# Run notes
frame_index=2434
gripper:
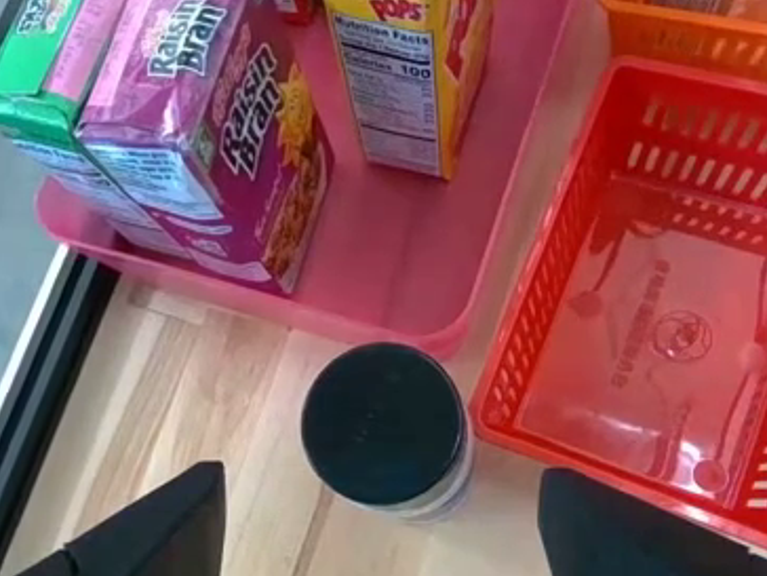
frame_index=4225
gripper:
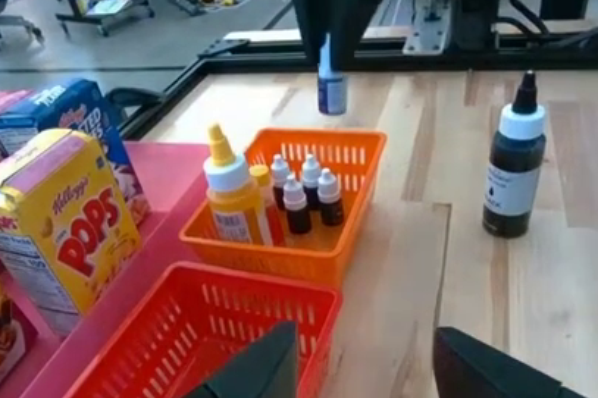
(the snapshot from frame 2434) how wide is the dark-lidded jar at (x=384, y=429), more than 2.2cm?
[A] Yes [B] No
A
